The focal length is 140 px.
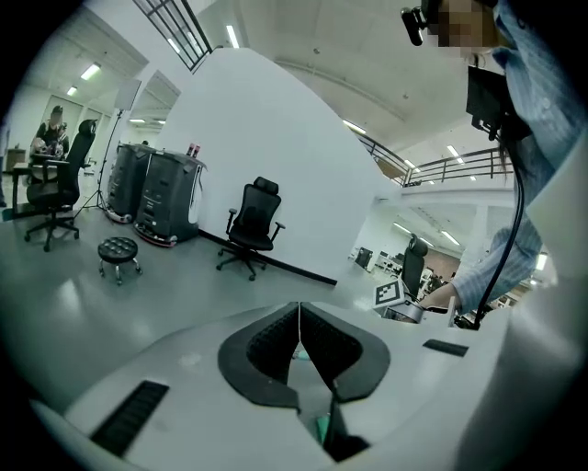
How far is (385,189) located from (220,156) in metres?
4.294

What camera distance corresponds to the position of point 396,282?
0.249 m

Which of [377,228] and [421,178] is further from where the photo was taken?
[377,228]

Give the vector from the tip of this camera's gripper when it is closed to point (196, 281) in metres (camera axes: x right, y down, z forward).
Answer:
(-0.957, 0.385, 1.007)

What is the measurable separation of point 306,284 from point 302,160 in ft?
6.015

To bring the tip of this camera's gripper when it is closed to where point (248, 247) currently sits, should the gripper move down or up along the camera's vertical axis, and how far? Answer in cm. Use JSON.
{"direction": "down", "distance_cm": 8.3}

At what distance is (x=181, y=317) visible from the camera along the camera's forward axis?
0.711m

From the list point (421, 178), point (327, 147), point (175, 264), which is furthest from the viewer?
point (421, 178)

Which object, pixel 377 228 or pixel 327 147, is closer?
pixel 327 147

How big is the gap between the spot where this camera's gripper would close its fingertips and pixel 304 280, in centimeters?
210.0

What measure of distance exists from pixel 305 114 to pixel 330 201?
1.446 meters

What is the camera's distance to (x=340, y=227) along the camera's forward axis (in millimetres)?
2137

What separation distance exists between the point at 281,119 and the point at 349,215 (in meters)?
1.842

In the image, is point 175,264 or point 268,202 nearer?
point 175,264

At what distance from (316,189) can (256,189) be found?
0.865m

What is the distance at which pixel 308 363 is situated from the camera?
2.495ft

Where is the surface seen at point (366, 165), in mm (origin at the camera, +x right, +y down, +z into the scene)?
(1130, -1131, 1972)

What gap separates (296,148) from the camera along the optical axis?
6.101 feet

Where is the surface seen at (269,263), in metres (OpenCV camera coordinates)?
(-0.420, 0.454, 2.150)

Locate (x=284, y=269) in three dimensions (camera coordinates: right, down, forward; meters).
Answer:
(-0.190, 0.549, 2.186)

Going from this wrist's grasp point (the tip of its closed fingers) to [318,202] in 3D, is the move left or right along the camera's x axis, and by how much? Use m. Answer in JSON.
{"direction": "right", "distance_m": 0.324}

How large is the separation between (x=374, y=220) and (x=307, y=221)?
410.1 cm

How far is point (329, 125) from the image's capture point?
1.815 metres

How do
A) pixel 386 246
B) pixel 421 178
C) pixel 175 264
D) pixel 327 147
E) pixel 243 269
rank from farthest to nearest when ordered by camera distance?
1. pixel 386 246
2. pixel 421 178
3. pixel 327 147
4. pixel 243 269
5. pixel 175 264

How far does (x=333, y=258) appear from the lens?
2.227 m

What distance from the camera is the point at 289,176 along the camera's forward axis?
76.19 inches

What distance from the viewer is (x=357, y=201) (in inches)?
81.71
